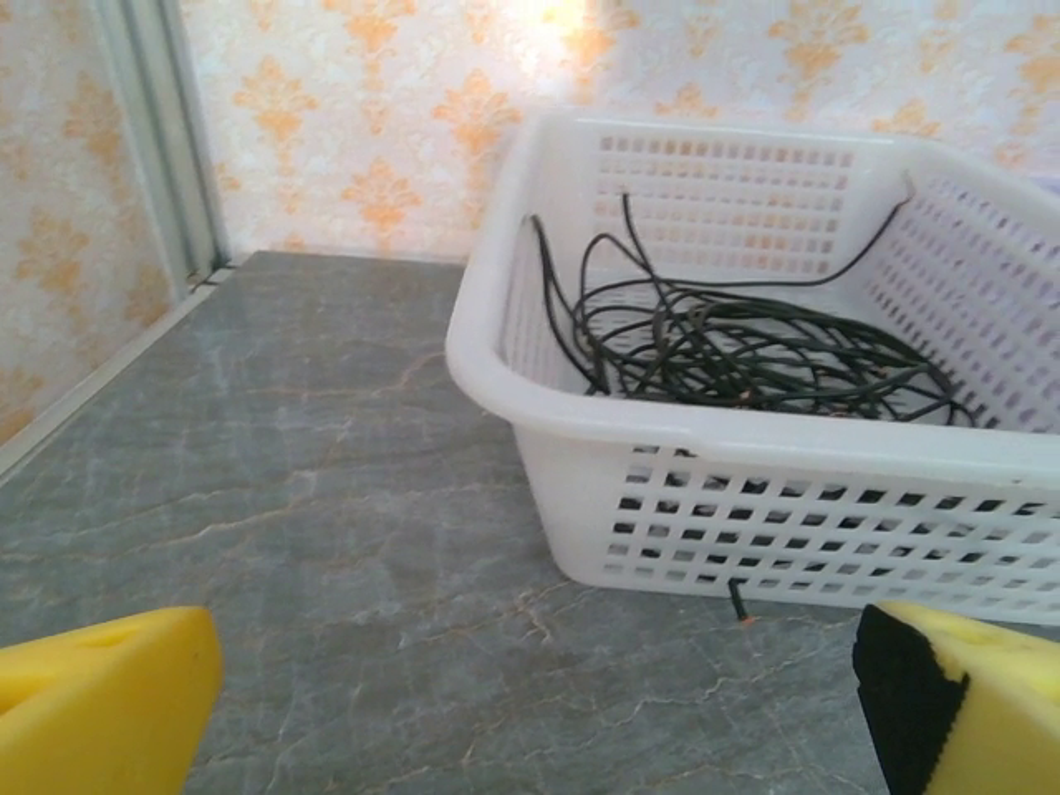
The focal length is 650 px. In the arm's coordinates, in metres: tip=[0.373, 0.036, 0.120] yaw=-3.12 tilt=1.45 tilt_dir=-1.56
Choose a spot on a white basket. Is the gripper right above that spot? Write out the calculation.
White basket: at (660, 497)
Going straight down, the gripper lands: below the picture
Offset right in the picture ≈ 0.039 m
Offset up in the picture ≈ 0.078 m
Picture right, in the arm's axes = (cos(yaw), sin(yaw)) = (cos(-3.12), sin(-3.12)) = (-1.000, -0.022)
Picture up, in the arm's axes = (-sin(yaw), cos(yaw)) = (0.022, -1.000)
Move = offset right × picture right + offset up × picture up = 0.039 × (-1.000, -0.022) + 0.078 × (0.022, -1.000) = (-0.037, -0.079) m
New position = tip + move = (0.373, 0.036) + (-0.037, -0.079) = (0.336, -0.043) m
Length of the move = √((-0.037)² + (-0.079)²) = 0.087 m
Lined up (within 0.02 m)? 0.087 ≥ 0.02, so no
